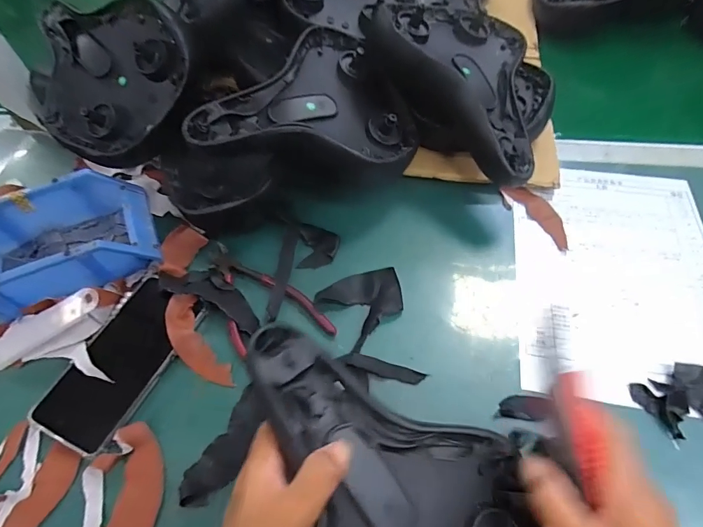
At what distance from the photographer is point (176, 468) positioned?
13.83 inches

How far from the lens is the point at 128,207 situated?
18.07 inches

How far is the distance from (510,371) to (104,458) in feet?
1.209

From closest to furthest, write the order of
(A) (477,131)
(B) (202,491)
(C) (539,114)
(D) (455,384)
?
(B) (202,491) → (D) (455,384) → (A) (477,131) → (C) (539,114)

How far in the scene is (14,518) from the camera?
327mm

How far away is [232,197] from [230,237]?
0.048 metres

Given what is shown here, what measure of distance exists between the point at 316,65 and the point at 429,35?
0.140m

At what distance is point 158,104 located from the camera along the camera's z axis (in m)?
0.467

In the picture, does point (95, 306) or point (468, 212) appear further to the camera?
point (468, 212)

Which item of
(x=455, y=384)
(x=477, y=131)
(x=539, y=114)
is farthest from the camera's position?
(x=539, y=114)

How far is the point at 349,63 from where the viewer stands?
18.83 inches

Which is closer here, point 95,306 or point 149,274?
point 95,306

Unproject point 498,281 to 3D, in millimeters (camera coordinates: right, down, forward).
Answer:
(157, 19, 438)

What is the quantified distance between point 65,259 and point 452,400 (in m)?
0.383

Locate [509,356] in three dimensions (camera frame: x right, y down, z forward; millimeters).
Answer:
(151, 88, 390)

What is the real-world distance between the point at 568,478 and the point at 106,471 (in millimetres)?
357

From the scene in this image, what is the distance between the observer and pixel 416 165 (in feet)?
1.678

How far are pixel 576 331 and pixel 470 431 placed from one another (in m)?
0.196

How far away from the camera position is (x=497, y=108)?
0.449 meters

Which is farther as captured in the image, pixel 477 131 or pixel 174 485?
pixel 477 131

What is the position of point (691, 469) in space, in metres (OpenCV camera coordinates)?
(0.280, 0.169, 0.336)

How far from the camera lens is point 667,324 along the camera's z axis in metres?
0.403

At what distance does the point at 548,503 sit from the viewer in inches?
9.25
